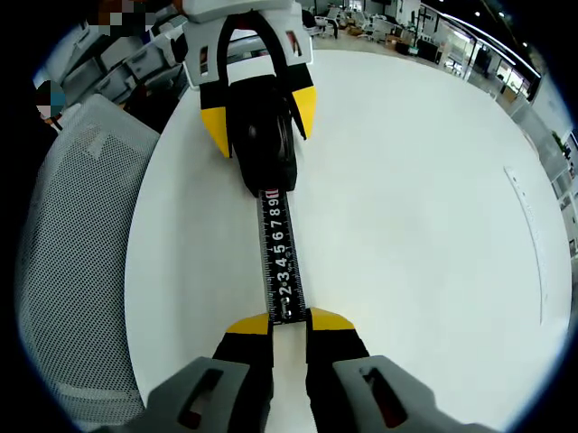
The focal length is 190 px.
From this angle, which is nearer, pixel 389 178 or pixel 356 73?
pixel 389 178

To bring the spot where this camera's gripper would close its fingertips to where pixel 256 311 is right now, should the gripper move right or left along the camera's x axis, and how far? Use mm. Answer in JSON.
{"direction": "left", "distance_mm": 31}

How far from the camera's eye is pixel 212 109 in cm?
12.0

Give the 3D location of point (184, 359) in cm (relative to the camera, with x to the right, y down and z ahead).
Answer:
(-9.2, 11.6, 11.2)

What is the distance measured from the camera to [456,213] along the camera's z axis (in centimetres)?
14.4

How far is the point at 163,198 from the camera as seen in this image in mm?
179

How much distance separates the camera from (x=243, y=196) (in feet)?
0.552

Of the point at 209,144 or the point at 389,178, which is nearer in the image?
the point at 389,178

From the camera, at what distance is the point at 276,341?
118 millimetres

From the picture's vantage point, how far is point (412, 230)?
143 millimetres

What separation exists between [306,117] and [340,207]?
3.23 inches

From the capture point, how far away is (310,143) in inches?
7.40

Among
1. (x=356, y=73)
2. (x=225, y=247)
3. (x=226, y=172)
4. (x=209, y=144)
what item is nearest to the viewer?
(x=225, y=247)

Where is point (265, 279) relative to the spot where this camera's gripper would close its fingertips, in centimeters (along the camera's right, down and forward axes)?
(-2.4, -2.1, 0.7)

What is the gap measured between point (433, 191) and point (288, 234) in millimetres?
155

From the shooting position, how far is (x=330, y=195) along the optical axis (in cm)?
16.1

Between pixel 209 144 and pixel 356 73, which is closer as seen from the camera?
pixel 209 144

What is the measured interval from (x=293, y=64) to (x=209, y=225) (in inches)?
6.08

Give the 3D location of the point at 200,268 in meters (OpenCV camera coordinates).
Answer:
(-0.078, 0.038, 0.144)

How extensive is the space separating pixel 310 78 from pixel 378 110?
0.144 meters

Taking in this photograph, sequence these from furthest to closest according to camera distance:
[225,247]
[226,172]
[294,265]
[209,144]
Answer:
[209,144] → [226,172] → [225,247] → [294,265]

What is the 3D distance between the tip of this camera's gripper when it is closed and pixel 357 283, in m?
0.047

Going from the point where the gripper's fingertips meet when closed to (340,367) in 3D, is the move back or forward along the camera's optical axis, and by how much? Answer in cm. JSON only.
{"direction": "back", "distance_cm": 7.2}

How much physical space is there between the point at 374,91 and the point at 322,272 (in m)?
0.291

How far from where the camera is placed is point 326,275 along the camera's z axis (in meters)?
0.135

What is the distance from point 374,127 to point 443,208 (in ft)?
0.407

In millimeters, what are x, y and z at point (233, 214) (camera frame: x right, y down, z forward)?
(-52, -8, 162)
